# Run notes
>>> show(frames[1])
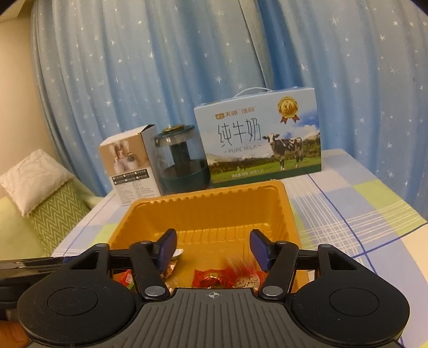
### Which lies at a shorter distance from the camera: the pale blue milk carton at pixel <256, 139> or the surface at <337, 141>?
the pale blue milk carton at pixel <256, 139>

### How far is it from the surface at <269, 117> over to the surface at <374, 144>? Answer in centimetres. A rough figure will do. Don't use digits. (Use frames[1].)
forty-five centimetres

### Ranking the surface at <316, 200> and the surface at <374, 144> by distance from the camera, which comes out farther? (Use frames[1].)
the surface at <374, 144>

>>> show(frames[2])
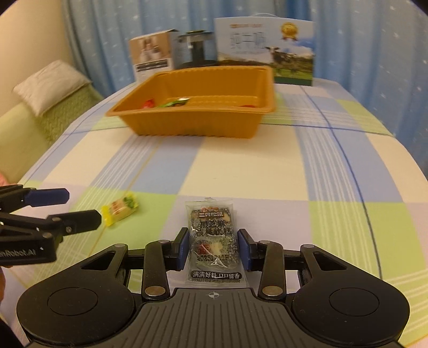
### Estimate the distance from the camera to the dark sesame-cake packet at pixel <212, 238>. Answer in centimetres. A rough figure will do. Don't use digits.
thirteen centimetres

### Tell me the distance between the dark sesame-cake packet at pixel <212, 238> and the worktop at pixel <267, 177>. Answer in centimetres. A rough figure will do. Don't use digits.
thirteen centimetres

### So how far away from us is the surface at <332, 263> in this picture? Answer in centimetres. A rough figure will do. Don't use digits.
seven centimetres

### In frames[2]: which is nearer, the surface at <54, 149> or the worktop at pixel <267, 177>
the worktop at pixel <267, 177>

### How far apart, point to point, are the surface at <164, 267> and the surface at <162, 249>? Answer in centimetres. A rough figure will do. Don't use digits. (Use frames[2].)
two centimetres

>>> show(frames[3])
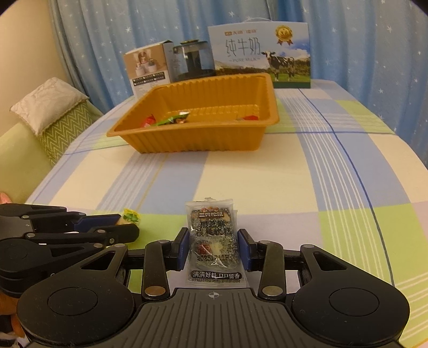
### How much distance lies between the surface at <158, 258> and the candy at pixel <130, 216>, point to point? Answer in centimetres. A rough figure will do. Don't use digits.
fourteen centimetres

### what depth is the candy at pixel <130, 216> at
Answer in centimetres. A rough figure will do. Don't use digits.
twenty centimetres

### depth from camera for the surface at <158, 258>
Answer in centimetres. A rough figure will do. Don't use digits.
eight centimetres

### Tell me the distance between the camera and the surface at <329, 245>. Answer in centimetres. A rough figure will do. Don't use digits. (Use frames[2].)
sixteen centimetres

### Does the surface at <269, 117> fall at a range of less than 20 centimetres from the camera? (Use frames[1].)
no

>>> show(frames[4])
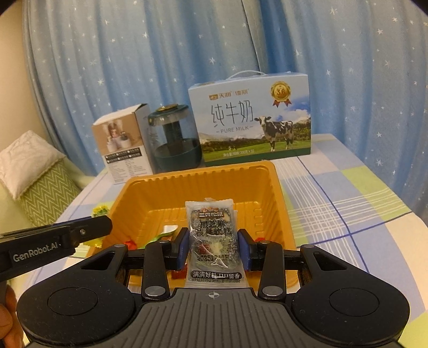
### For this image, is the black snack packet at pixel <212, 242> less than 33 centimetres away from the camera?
yes

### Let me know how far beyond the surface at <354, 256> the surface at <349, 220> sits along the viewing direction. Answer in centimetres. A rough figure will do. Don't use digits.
five centimetres

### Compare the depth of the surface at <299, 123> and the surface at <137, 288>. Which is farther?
the surface at <299, 123>

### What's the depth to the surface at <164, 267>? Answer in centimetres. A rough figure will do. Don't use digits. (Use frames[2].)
seven centimetres

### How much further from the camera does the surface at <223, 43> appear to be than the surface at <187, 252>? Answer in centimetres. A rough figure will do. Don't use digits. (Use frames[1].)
seventeen centimetres

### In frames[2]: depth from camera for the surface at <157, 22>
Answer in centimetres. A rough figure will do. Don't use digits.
seventy-two centimetres

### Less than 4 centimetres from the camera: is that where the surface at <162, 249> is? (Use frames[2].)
no

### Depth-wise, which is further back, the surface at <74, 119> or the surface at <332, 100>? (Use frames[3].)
the surface at <74, 119>

